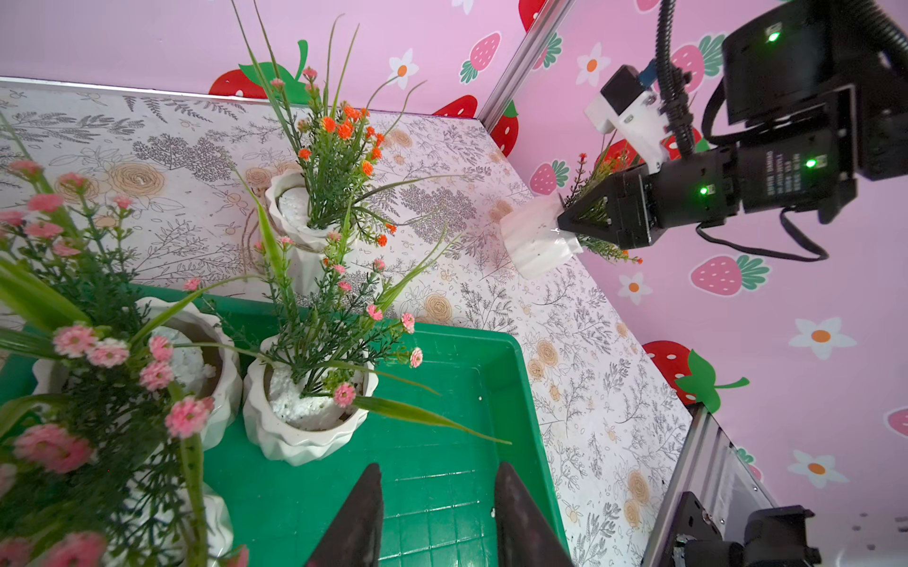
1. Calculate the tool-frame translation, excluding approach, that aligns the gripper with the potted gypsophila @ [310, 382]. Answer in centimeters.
Go 9 cm to the left and 6 cm down.
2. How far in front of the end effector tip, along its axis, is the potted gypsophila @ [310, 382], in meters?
Roughly 0.10 m.
